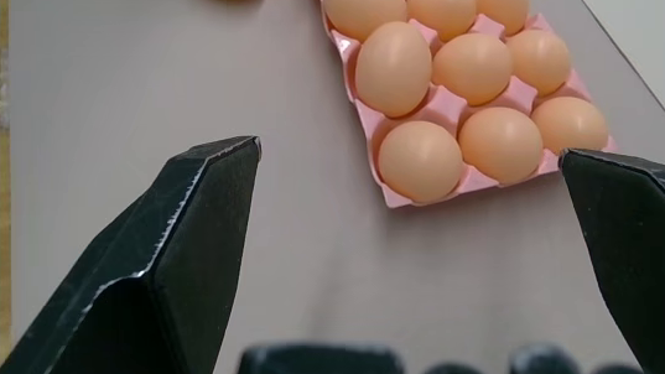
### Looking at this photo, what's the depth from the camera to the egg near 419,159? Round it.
Roughly 22 centimeters from the viewpoint.

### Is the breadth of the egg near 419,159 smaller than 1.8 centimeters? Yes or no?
No.

